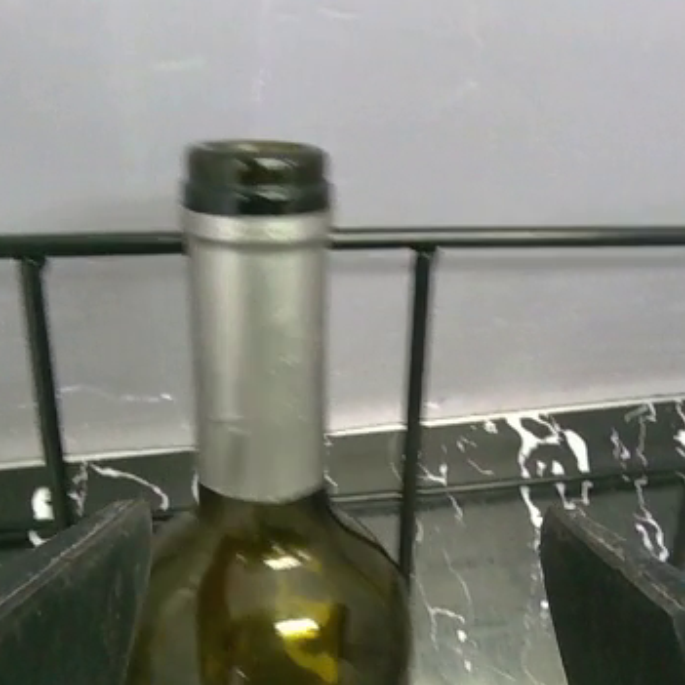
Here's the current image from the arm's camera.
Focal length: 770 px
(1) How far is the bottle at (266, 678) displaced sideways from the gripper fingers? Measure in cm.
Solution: left by 1.6 cm
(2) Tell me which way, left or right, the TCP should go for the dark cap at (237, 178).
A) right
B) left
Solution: B
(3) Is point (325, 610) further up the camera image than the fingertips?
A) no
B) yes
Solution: A
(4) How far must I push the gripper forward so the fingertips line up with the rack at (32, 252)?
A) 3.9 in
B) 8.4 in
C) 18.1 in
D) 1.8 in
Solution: D
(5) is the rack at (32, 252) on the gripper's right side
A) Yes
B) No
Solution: B
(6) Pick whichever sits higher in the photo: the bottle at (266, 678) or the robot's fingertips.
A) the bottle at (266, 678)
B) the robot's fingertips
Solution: B
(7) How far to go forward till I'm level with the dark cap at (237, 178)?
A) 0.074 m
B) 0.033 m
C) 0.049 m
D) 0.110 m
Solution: B
